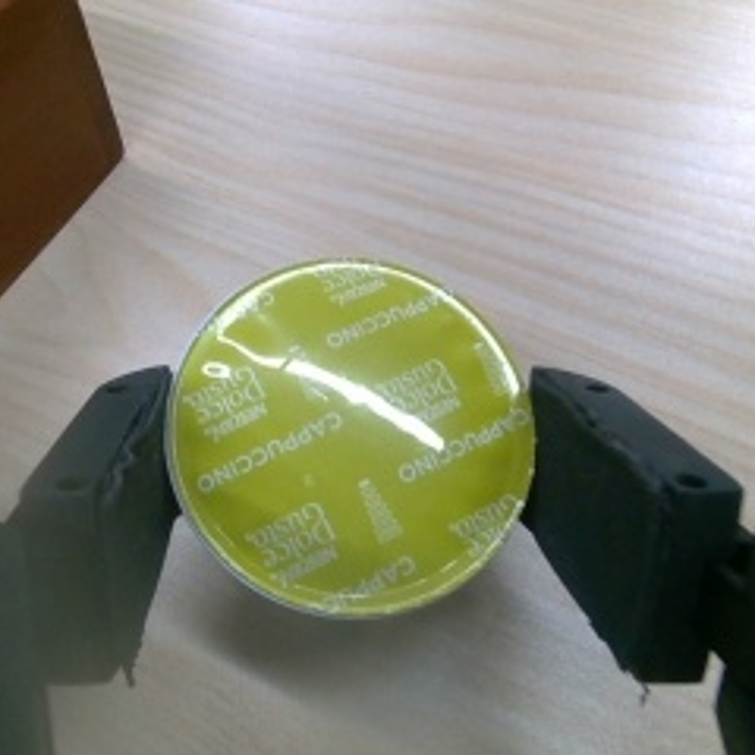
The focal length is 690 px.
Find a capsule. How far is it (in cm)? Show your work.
Pixel: (350, 432)
Endpoints: (171, 438), (533, 438)
Apparent size = 533 - 171 = 362 px
True size: about 4.7 cm
Distance from the camera = focal length * true size / apparent size = 690 * 4.7 / 362 = 9.0 cm
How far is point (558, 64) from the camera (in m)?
0.186
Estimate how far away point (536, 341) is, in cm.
14.4
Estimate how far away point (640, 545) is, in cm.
7.2
